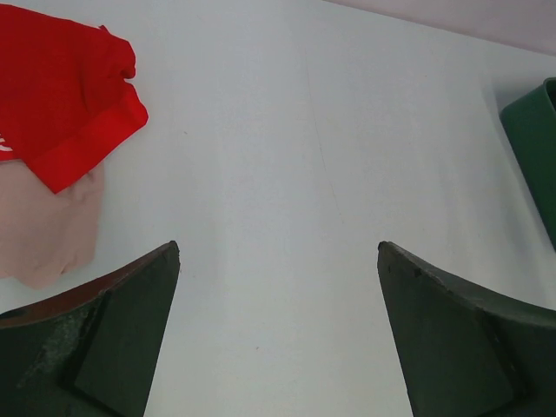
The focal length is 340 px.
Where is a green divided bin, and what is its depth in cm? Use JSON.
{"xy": [527, 119], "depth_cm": 55.9}
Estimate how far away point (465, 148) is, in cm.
55.4
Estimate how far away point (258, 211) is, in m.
0.396
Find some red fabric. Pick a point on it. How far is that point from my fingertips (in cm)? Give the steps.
Where the fingertips would meet: at (276, 251), depth ≈ 14.9 cm
Red fabric: at (70, 108), depth ≈ 31.7 cm
Forward = object depth − fingertip depth = 31.7 − 14.9 = 16.8 cm
Right of the fingertips ≈ -19.7 cm
Down from the fingertips ≈ -11.5 cm
Distance = √(forward² + right² + down²) = √(16.8² + (-19.7)² + (-11.5)²) = 28.3 cm
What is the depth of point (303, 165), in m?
0.434
